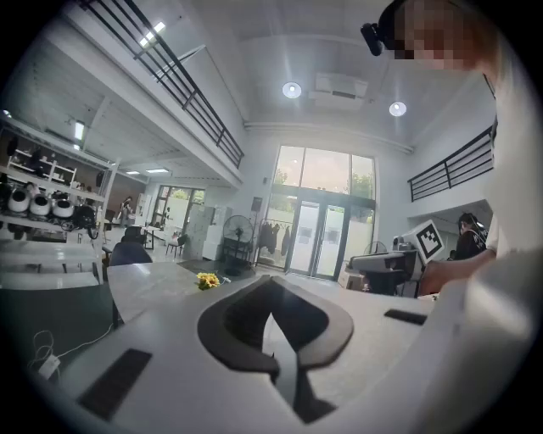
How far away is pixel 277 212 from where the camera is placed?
4.089 metres

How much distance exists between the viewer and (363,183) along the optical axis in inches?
148.17

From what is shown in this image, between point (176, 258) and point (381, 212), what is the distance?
6.724m

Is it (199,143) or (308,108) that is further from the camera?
(308,108)

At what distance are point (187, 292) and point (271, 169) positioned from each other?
4145 mm

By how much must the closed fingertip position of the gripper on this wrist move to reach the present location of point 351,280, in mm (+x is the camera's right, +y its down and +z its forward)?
(2003, 1615, 2437)

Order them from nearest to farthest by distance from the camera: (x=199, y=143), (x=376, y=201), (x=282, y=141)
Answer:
1. (x=199, y=143)
2. (x=376, y=201)
3. (x=282, y=141)

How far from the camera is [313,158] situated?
13.971 feet

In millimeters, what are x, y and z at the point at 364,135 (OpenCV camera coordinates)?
(3269, -2650, 3342)

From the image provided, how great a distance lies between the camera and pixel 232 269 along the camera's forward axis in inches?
127.20

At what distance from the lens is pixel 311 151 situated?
169.94 inches

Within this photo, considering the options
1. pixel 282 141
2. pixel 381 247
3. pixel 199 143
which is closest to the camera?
pixel 199 143

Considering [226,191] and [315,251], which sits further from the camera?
[226,191]

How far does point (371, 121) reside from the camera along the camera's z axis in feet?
10.814

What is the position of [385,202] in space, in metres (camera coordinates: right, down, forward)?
(3.786, -0.335, 3.263)

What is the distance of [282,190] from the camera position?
4.228 meters

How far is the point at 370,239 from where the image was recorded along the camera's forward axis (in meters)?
3.387

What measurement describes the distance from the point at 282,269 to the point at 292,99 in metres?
5.635

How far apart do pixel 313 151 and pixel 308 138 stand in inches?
20.30

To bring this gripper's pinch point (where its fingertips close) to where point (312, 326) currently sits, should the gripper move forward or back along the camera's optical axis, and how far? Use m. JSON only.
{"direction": "back", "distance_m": 0.048}

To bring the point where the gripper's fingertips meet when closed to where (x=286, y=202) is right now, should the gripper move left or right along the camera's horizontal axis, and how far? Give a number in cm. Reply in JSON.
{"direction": "right", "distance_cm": 56.9}

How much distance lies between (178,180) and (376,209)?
25.469ft

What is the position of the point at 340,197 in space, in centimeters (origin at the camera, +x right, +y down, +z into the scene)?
(237.3, -48.2, 386.0)

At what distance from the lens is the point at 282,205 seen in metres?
4.116

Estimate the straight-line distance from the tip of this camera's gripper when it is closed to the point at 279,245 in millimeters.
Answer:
3877

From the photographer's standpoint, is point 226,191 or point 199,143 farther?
point 226,191

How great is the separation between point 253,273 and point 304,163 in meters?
3.958
